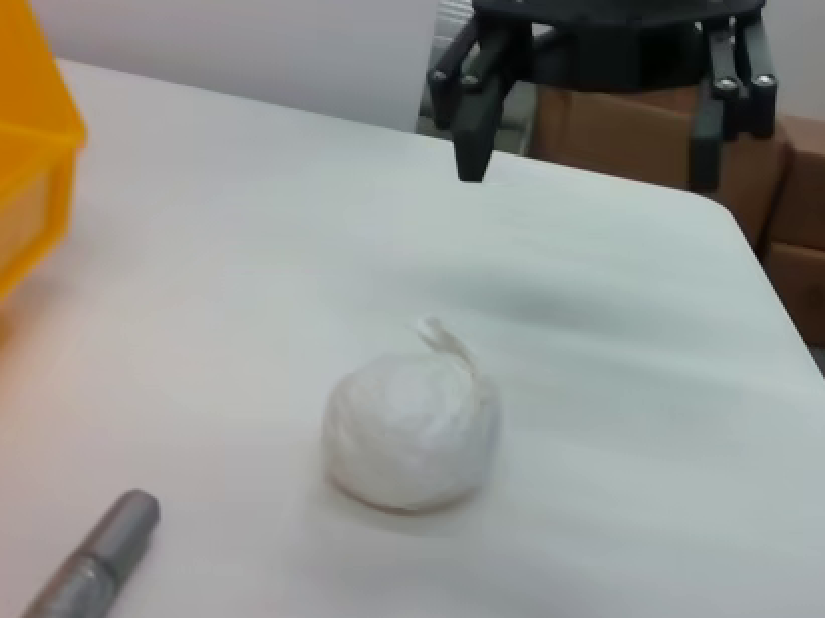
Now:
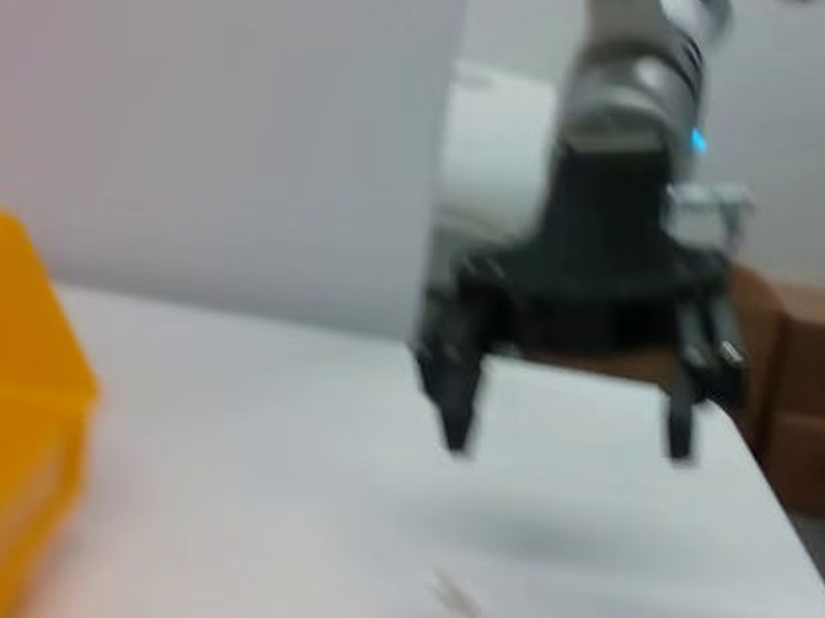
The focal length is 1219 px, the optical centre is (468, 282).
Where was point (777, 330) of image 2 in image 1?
[781, 162]
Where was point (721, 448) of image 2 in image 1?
[719, 236]
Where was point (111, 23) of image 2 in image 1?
out of view
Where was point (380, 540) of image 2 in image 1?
[370, 301]
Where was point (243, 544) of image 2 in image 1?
[231, 296]
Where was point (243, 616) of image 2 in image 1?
[230, 360]
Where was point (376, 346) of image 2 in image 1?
[371, 126]
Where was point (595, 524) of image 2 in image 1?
[588, 298]
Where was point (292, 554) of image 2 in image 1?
[280, 308]
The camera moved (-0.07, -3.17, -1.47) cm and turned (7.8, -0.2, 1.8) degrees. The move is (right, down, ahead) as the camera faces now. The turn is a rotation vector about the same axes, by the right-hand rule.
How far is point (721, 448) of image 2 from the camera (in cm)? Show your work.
In image 1: (719, 236)
Lens distortion: small
Without the rotation = (719, 236) rotated by (-7.8, 0.2, -1.8) degrees = (725, 394)
Parallax in y = 394 - 448 = -54 px
Pixels from centre = 394 - 282 = 112 px
Depth = (focal length * move down - pixels from centre * move ahead) / parallax = (1219 * (-3.17) - 112 * (-1.47)) / (-54) = (-3864.23 - (-164.64)) / (-54) = -3699.59 / (-54) = 68.5 cm
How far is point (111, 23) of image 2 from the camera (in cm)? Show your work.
In image 1: out of view, so can't triangulate
Depth by eye ~ 76.9 cm
